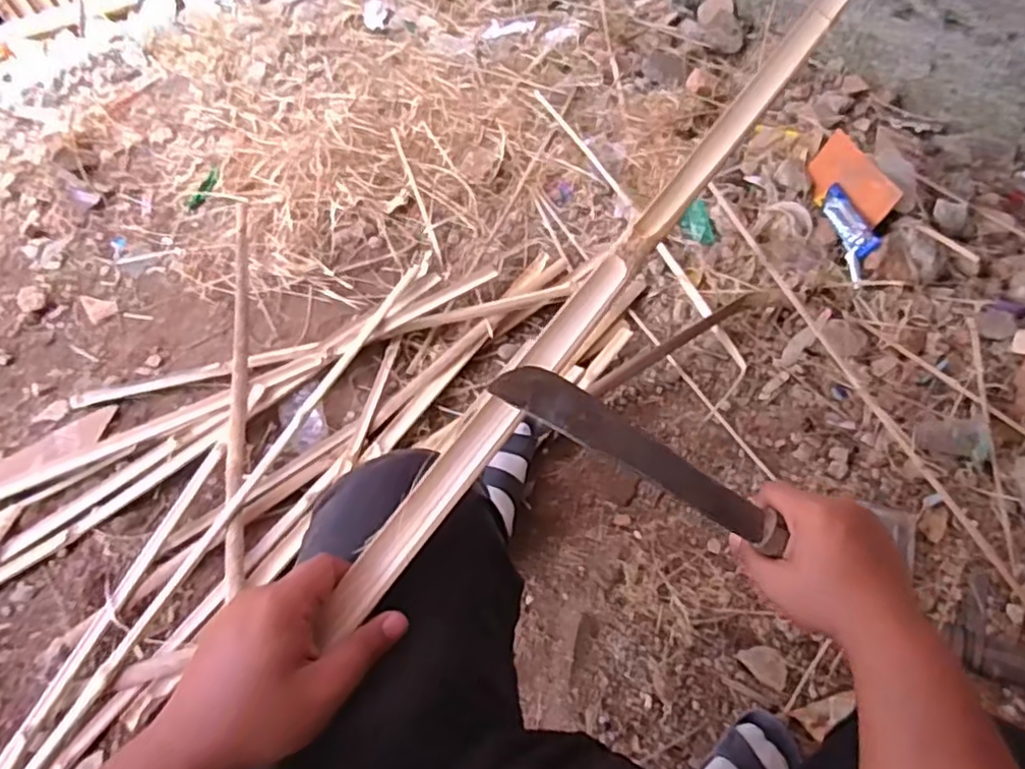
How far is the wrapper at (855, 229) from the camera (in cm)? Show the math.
Edges: (825, 194), (861, 281)
Real span ≈ 16.0 cm
Span in pixels = √((861 − 825)² + (281 − 194)²) = 94 px
Focal length ≈ 670 px
Distance from the camera = focal length × real span ÷ span in pixels = 670 × 16.0 ÷ 94 = 114.0 cm
